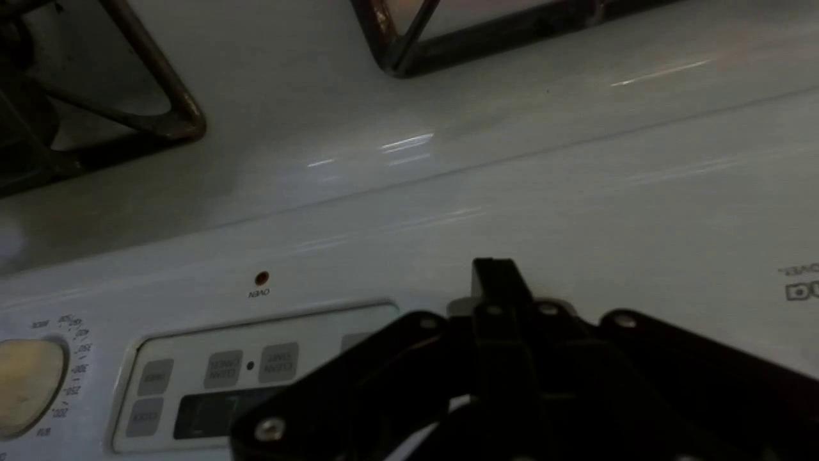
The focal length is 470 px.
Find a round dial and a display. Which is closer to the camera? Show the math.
Round dial: at (32, 357), depth ≈ 24.4 cm
Display: at (212, 410), depth ≈ 20.6 cm
Compare the depths: 20.6 < 24.4
Closer: display
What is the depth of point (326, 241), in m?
0.226
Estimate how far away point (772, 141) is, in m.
0.175
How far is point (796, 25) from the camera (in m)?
0.262
